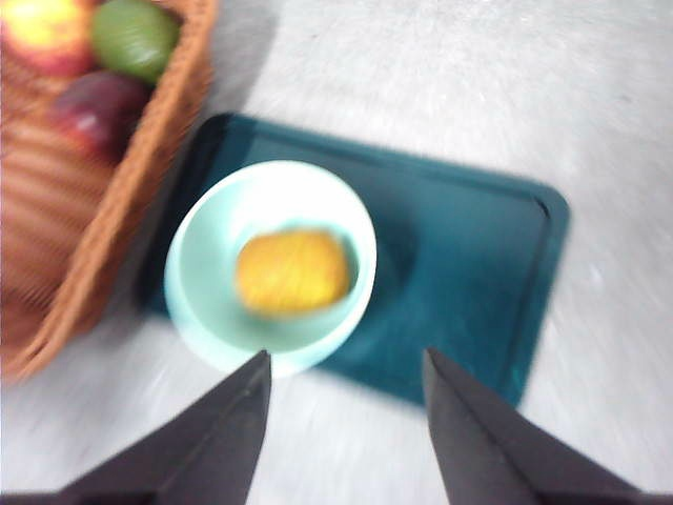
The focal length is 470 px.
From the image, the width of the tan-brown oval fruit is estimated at 6.8 cm.
